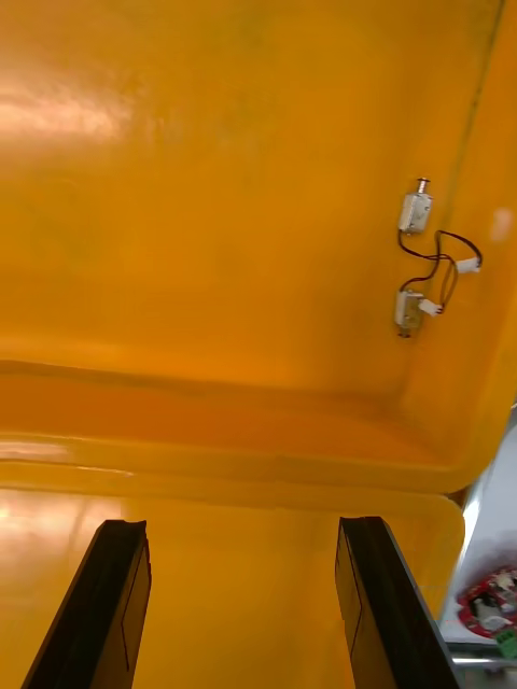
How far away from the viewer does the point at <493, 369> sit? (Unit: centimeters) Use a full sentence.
The point at <493, 369> sits 19.2cm from the camera.
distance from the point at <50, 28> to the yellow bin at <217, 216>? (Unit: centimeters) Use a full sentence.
A straight line from the point at <50, 28> to the yellow bin at <217, 216> would be 11.5cm long.
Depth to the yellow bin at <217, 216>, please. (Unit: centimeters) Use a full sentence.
The depth of the yellow bin at <217, 216> is 22.6cm.
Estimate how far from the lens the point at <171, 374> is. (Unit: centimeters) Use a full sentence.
Along the camera's viewing axis, the point at <171, 374> is 24.9cm out.
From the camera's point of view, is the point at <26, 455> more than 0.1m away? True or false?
true
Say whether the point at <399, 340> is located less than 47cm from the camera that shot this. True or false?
true
